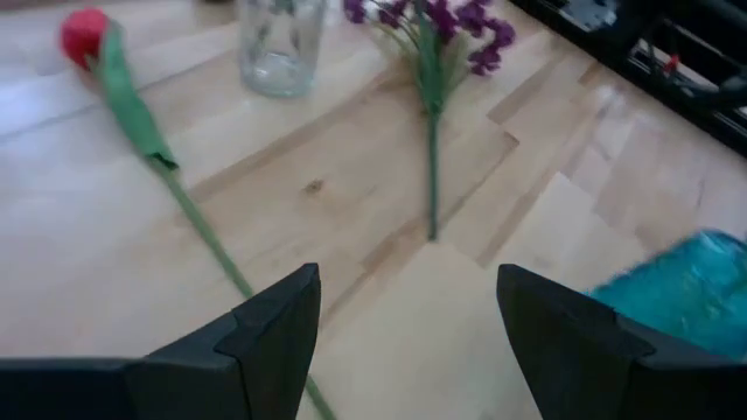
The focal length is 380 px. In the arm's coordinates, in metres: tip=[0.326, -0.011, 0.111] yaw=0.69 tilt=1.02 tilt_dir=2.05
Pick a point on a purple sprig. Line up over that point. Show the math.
Purple sprig: pixel (449, 23)
Where the gripper would land: (324, 374)
Offset right in the image ≈ 0.096 m
Offset up in the image ≈ 0.350 m
Image right, in the arm's axes = (cos(yaw), sin(yaw)) = (cos(0.69), sin(0.69)) = (0.771, 0.637)
Image up, in the arm's axes = (-sin(yaw), cos(yaw)) = (-0.637, 0.771)
Move = offset right · image right + offset up · image up = 0.096 · (0.771, 0.637) + 0.350 · (-0.637, 0.771) = (-0.149, 0.331) m
Target = tip + move = (0.326, -0.011) + (-0.149, 0.331) = (0.177, 0.320) m
Length of the move = √((-0.149)² + 0.331²) = 0.363 m
Lined up before the move (within 0.02 m)? 0.363 ≥ 0.02, so no
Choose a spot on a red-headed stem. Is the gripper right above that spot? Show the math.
Red-headed stem: pixel (86, 34)
Where the gripper would land: (324, 374)
Offset right in the image ≈ -0.184 m
Offset up in the image ≈ 0.193 m
Image right, in the arm's axes = (cos(yaw), sin(yaw)) = (cos(0.69), sin(0.69)) = (0.771, 0.637)
Image up, in the arm's axes = (-sin(yaw), cos(yaw)) = (-0.637, 0.771)
Move = offset right · image right + offset up · image up = -0.184 · (0.771, 0.637) + 0.193 · (-0.637, 0.771) = (-0.265, 0.032) m
Target = tip + move = (0.326, -0.011) + (-0.265, 0.032) = (0.061, 0.021) m
Length of the move = √((-0.265)² + 0.032²) = 0.267 m
Lined up (within 0.02 m)? 0.267 ≥ 0.02, so no
